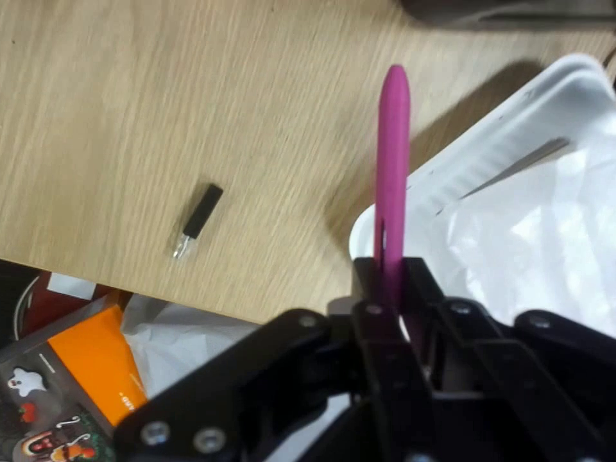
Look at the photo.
Which of the two, pixel (52, 274) or the table seen at (90, 129), is further from the camera? Format: JSON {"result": "pixel (52, 274)"}
How far from the camera would you say pixel (196, 150) is? I need it in millimeters. Format: JSON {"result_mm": 327}
what is distance of the small black cap seen at (202, 211) to the camera
I need it in millimeters. Format: JSON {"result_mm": 326}
Estimate how far from the lens the purple pen seen at (393, 154) is. I need it in millimeters. Format: JSON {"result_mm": 153}
Distance of the table seen at (90, 129) relative to the purple pen seen at (393, 154)? I need it in millimeters. Format: JSON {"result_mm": 235}
How far is pixel (262, 374) from me, looking through this camera? I need it in millimeters. Format: JSON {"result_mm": 99}
what depth is pixel (55, 106) at
I need it in millimeters. Format: JSON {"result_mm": 301}
